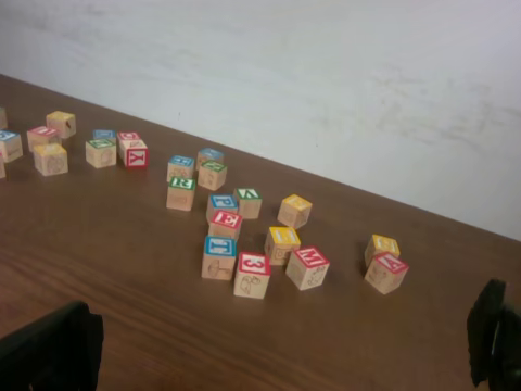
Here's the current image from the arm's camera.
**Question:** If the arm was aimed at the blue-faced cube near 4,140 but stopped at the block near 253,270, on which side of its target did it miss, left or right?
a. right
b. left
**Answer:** a

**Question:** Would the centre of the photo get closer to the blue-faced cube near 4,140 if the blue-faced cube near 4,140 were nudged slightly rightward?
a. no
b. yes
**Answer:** b

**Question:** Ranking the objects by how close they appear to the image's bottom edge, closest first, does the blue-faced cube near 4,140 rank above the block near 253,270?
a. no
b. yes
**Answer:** a

